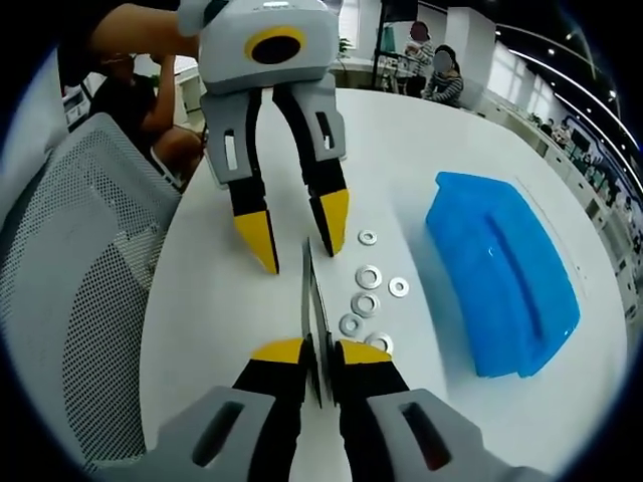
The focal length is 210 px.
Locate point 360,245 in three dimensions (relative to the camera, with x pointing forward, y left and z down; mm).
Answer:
(168, -30, 0)

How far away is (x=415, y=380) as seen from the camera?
106mm

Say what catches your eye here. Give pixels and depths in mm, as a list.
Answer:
- steel tweezers (312, 301): 139 mm

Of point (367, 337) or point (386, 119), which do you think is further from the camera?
point (386, 119)

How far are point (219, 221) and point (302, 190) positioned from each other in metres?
0.087

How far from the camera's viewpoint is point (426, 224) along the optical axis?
0.185 meters

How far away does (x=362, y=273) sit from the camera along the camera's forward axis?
152 millimetres

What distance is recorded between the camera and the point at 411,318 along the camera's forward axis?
0.132 m

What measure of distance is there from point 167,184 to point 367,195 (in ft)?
0.734

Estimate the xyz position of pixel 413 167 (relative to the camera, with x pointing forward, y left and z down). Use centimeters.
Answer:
(24.8, -11.9, -10.2)

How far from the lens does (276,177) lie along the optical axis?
0.723 feet

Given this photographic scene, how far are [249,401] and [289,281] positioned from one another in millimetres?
100

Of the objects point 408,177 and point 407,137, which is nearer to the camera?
point 408,177

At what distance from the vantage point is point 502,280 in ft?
0.302

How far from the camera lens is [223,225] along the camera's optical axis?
0.177 meters

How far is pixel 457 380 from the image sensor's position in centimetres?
10.2

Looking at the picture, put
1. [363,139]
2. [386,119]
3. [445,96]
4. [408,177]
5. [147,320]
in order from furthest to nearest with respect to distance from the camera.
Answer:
[445,96] > [386,119] > [363,139] > [408,177] > [147,320]

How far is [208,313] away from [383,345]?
12.0cm
